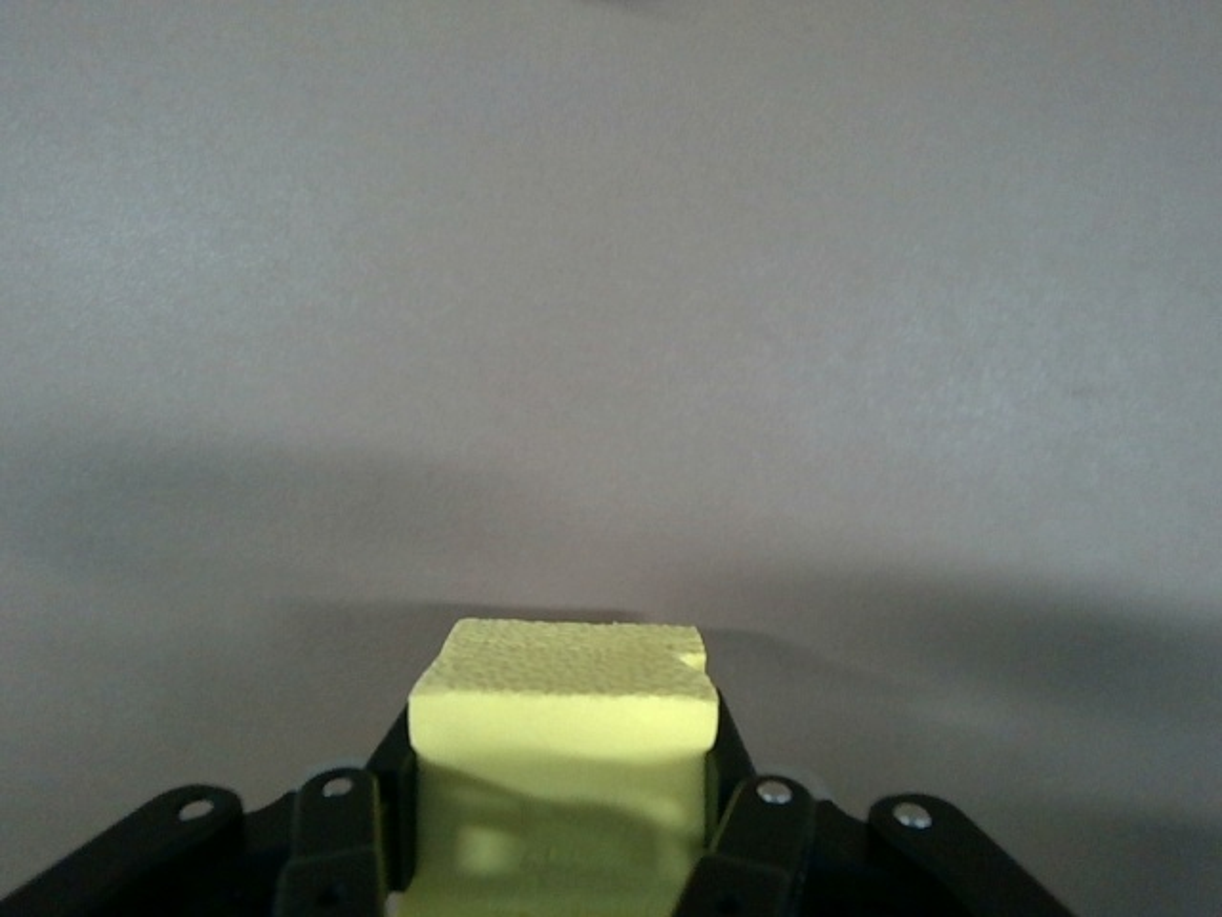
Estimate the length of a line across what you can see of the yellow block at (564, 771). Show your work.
True size ≈ 4.9 cm
Edges: (421, 767), (704, 776)
Size in pixels = √((704 − 421)² + (776 − 767)²) = 283 px
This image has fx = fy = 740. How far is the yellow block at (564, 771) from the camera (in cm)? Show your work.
Depth = focal length × true size / size in pixels = 740 × 4.9 / 283 = 12.8 cm
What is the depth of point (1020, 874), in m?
0.10
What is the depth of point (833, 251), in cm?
20.6
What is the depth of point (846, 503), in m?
0.21
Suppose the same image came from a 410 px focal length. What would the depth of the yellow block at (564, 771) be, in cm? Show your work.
Depth = focal length × true size / size in pixels = 410 × 4.9 / 283 = 7.1 cm
